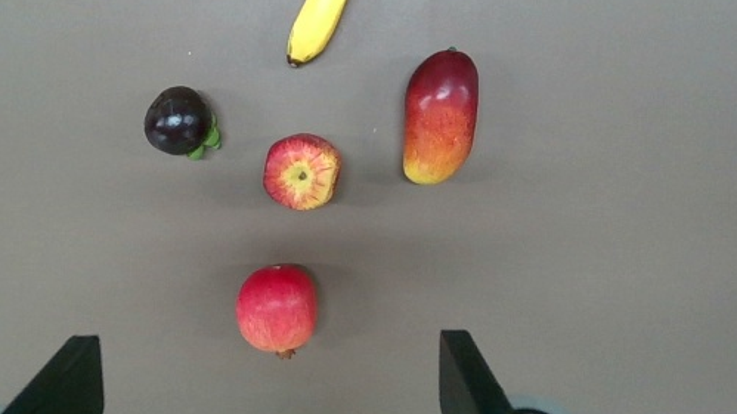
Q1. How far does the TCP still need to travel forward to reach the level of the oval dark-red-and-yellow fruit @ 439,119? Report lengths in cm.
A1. The oval dark-red-and-yellow fruit @ 439,119 is 32.6 cm ahead.

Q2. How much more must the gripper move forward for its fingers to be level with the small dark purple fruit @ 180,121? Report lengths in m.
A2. The small dark purple fruit @ 180,121: 0.340 m.

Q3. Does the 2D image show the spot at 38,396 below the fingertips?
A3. Yes.

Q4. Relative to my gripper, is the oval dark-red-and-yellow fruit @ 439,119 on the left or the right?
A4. Pretty sure it's right.

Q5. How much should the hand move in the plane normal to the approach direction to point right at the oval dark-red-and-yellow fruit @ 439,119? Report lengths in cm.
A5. In the gripper frame, pointing the fingers straight at the oval dark-red-and-yellow fruit @ 439,119 calls for a shift of 11.9 cm right and 4.2 cm up.

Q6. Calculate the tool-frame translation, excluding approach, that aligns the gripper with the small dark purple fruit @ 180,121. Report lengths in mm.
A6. The in-plane displacement from the gripper axis to the small dark purple fruit @ 180,121 amounts to 103 mm left and 39 mm up.

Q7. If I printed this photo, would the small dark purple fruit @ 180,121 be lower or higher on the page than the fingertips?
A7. In the photo, the small dark purple fruit @ 180,121 appears higher than the fingertips.

